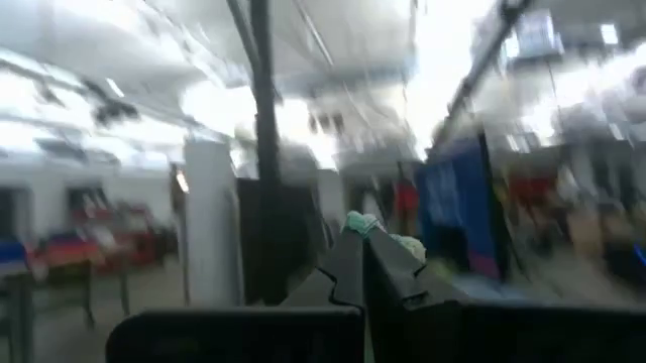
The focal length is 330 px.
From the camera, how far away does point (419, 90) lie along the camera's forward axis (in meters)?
3.854

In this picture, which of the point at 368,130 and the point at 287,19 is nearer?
the point at 287,19

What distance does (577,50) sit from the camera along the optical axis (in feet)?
10.857

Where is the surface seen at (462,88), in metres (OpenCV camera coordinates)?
(1.541, -1.055, 3.614)

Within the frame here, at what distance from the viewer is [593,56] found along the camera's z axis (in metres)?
3.339

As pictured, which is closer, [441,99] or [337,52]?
[337,52]

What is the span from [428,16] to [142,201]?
3.731 m

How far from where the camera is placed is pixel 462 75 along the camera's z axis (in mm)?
3707

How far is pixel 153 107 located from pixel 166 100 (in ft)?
0.614

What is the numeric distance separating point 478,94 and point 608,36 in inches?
49.09

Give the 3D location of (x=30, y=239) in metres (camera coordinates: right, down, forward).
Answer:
(-2.743, 0.528, 3.027)

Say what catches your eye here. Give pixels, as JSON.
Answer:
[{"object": "sage green towel", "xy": [365, 224]}]

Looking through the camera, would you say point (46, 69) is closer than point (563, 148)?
Yes

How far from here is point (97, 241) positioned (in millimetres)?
3393

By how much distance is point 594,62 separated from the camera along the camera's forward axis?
11.055ft

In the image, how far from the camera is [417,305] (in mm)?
60

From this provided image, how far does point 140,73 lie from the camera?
3.435 meters

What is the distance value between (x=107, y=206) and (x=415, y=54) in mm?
3751
